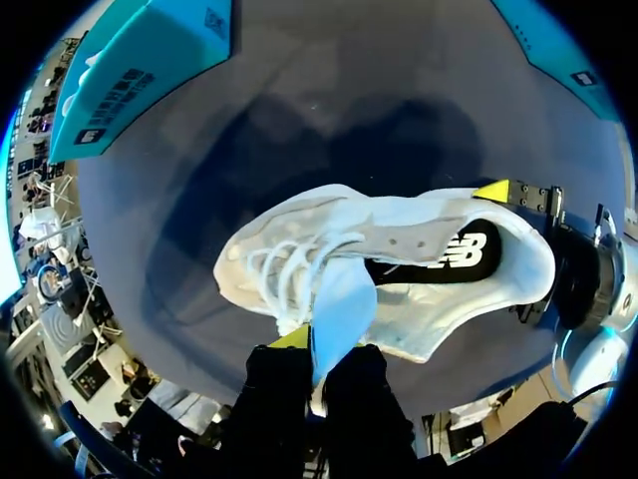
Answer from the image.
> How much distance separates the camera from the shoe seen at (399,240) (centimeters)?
I'd estimate 10.3 centimeters.
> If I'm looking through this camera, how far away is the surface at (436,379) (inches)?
Its depth is about 10.0 inches.
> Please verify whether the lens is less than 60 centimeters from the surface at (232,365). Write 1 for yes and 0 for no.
1
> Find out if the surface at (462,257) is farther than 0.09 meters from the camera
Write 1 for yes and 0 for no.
1
